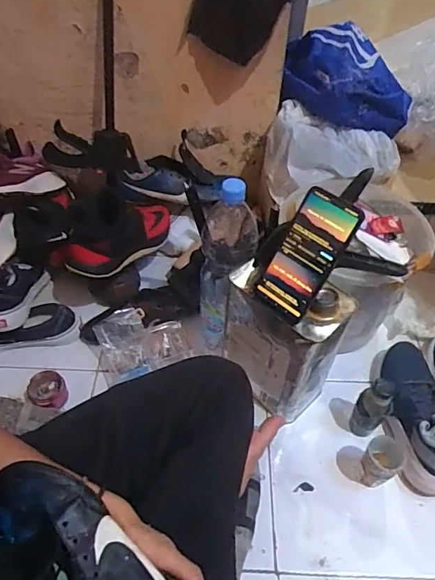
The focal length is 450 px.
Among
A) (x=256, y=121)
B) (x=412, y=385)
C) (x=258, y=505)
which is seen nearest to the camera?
(x=258, y=505)

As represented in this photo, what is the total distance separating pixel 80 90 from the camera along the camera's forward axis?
0.871 metres

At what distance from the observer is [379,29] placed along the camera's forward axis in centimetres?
169.8

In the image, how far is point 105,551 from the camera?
41.5 centimetres

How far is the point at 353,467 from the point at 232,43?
73.8cm

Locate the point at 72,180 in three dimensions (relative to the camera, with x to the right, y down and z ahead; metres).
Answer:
(-0.320, -0.243, 1.003)

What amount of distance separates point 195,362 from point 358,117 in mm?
540

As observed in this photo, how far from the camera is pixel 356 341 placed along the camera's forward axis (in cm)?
83.8

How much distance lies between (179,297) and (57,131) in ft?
1.252

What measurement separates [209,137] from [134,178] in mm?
183

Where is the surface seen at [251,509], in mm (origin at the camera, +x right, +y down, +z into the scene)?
(48, 308, 633)

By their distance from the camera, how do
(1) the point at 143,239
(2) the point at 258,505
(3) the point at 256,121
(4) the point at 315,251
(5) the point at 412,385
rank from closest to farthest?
(4) the point at 315,251, (2) the point at 258,505, (5) the point at 412,385, (1) the point at 143,239, (3) the point at 256,121

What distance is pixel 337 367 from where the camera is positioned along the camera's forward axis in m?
0.836

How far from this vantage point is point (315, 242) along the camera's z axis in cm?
57.1

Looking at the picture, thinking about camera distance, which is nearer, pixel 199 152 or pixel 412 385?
pixel 412 385

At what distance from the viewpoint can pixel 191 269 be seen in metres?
0.892

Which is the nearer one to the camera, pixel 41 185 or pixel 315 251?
pixel 315 251

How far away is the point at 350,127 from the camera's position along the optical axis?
32.76 inches

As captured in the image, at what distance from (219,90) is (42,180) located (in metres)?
0.386

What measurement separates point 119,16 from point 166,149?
0.254 meters

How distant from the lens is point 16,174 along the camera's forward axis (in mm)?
860

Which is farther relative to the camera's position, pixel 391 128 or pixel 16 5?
pixel 391 128

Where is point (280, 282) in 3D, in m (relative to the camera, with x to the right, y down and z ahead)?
(0.083, -0.010, 0.600)
